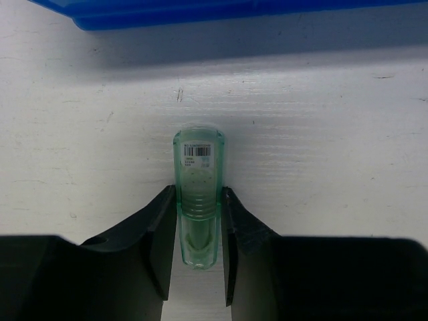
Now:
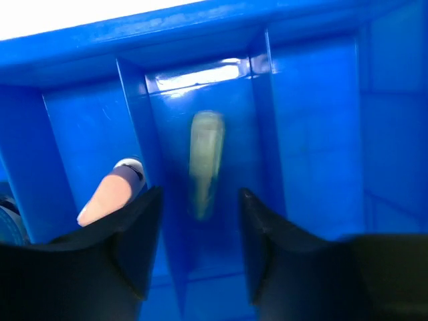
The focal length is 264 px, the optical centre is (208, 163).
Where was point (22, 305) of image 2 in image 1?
on the gripper
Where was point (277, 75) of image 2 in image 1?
out of view
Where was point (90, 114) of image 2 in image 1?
out of view
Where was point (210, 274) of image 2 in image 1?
out of view
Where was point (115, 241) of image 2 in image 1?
on the gripper
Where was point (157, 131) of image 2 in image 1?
out of view
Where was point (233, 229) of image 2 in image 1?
out of view
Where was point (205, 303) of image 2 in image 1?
out of view
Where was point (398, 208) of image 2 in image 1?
out of view
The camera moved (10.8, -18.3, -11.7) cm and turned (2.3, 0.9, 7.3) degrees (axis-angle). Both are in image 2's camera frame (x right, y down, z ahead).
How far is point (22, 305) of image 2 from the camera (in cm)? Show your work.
In image 1: it moves with the camera, so can't triangulate
Depth: about 4.5 cm
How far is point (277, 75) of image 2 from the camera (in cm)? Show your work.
In image 1: out of view, so can't triangulate
Depth: about 19.8 cm
